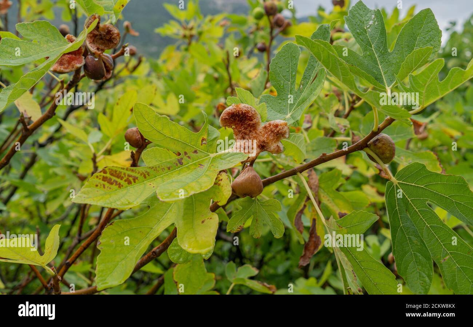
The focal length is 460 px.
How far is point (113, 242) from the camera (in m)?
0.467
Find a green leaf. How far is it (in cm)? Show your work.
Position in the image: (168, 169)
Endpoints: (74, 199), (243, 153)
Span in the image = sqrt((243 - 74)**2 + (199 - 153)**2) = 175 px
Physical span ~ 18.4 cm
Distance = focal length * physical span / span in the image = 460 * 18.4 / 175 = 48.4 cm
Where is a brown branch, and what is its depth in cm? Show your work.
Position in the image: (318, 160)
Endpoints: (210, 208), (394, 119)
Span in the image = sqrt((394 - 210)**2 + (208 - 119)**2) = 204 px
Physical span ~ 24.0 cm
Distance = focal length * physical span / span in the image = 460 * 24.0 / 204 = 54.1 cm
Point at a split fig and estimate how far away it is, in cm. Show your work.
Position in the image: (247, 183)
Endpoints: (236, 194), (257, 173)
Span in the image = sqrt((257 - 236)**2 + (194 - 173)**2) = 30 px
Physical span ~ 3.2 cm
Distance = focal length * physical span / span in the image = 460 * 3.2 / 30 = 49.1 cm
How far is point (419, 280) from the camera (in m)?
0.540
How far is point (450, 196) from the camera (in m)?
0.536
